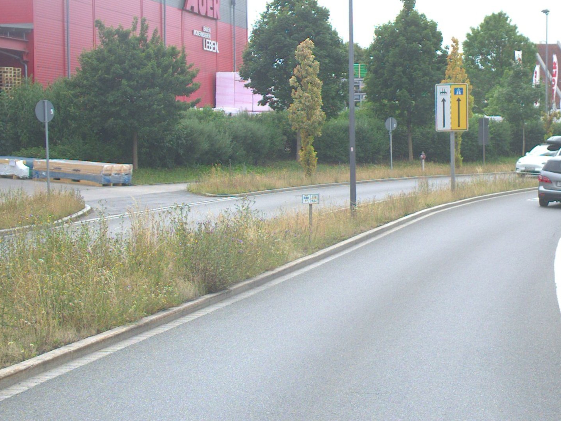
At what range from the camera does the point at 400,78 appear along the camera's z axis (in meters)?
75.9

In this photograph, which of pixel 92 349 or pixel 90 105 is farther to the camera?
pixel 90 105

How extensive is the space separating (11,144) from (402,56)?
27.4 metres

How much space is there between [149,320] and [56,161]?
38.8m

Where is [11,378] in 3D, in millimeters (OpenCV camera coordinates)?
(-1961, 1220, 9864)

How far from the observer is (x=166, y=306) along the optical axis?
14.0 m

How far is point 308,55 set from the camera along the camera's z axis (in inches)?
2588

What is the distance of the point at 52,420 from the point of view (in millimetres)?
8629

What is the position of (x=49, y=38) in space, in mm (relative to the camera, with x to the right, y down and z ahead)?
(-10654, -7884, 62126)

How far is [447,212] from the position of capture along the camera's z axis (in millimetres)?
36769

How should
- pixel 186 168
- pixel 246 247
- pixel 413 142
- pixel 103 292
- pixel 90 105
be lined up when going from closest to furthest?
pixel 103 292 < pixel 246 247 < pixel 90 105 < pixel 186 168 < pixel 413 142

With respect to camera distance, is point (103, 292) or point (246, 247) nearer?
point (103, 292)

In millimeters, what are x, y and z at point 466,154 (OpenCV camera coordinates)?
(9333, -2811, 67528)

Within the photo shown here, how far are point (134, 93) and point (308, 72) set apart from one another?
14.3 m

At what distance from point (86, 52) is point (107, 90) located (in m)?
13.1

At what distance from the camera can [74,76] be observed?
56.4 m

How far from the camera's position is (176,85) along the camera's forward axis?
5448cm

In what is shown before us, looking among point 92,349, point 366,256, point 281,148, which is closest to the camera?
point 92,349

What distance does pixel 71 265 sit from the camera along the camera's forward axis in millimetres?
13919

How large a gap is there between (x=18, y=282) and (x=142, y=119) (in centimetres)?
4320

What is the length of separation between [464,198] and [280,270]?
918 inches

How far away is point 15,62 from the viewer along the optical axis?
62.3 metres

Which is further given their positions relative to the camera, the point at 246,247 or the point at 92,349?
the point at 246,247
